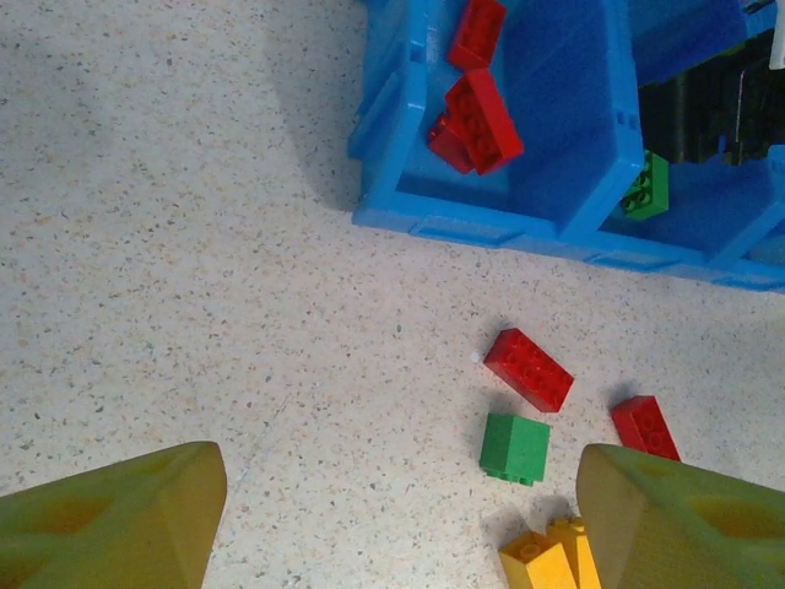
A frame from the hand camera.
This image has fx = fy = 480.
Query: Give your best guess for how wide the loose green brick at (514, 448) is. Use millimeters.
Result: 43mm
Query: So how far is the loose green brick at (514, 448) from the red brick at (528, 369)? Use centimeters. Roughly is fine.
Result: approx 6cm
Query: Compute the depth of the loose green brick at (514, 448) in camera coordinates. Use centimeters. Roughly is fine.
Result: It's about 32cm away.
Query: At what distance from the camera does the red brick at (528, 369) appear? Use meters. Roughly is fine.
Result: Approximately 0.35m.
